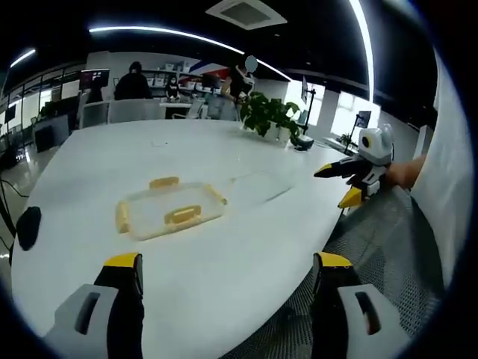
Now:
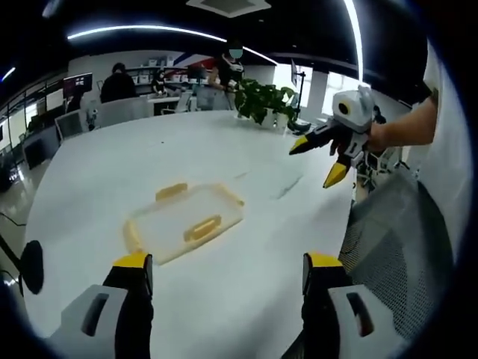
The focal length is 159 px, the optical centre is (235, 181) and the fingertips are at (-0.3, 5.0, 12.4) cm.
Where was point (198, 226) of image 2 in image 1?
[178, 211]
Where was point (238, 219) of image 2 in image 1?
[219, 214]
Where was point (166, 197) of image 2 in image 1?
[158, 187]
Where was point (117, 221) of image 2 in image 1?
[111, 201]
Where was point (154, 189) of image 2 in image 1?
[149, 179]
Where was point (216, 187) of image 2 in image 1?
[205, 185]
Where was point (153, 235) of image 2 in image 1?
[140, 216]
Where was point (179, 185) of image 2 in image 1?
[171, 178]
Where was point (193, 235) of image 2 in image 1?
[173, 219]
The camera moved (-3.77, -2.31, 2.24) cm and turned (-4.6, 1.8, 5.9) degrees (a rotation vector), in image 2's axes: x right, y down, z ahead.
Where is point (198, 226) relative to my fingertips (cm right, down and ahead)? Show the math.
Same point in image 1: (178, 211)
Lens distortion: too large to triangulate
Estimated depth ≈ 19.6 cm
Right of the camera ≈ -4.9 cm
Down from the camera ≈ 5.9 cm
Offset = (right, down, depth) − fingertips = (-4.9, 5.9, 19.6) − (-0.3, 5.0, 12.4) = (-4.6, 0.9, 7.2) cm
Between the fingers? no
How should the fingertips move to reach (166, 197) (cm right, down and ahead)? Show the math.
Same point in image 1: (158, 187)
Lens distortion: too large to triangulate
Estimated depth ≈ 25.4 cm
Right of the camera ≈ -11.9 cm
Down from the camera ≈ 2.9 cm
Offset = (right, down, depth) − fingertips = (-11.9, 2.9, 25.4) − (-0.3, 5.0, 12.4) = (-11.6, -2.1, 13.0) cm
Between the fingers? no
